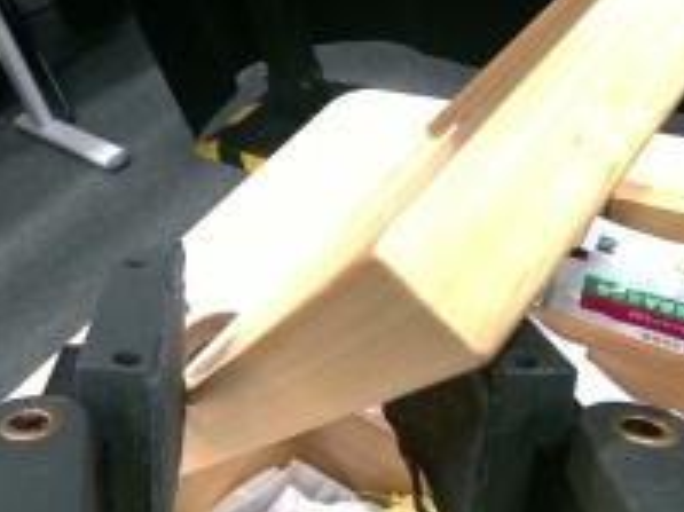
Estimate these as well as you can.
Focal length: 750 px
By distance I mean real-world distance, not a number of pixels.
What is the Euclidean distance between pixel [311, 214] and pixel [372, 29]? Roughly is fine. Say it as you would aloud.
one hundred thirteen centimetres

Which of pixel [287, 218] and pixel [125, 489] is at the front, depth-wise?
pixel [125, 489]

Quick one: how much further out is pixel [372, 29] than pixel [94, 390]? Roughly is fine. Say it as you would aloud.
one hundred forty-four centimetres

